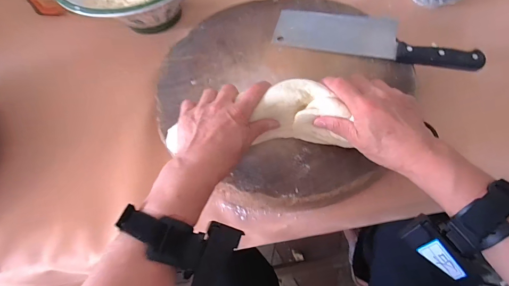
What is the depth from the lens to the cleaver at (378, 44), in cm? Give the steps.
Opposite edges: (275, 25), (484, 55)
Actual size across the line of sight ≈ 31.0 cm
Size in the image = √((484 - 275)² + (55 - 25)²) = 211 px
Focal length ≈ 300 px
Depth = focal length × actual size / size in the image = 300 × 31.0 / 211 = 44.1 cm
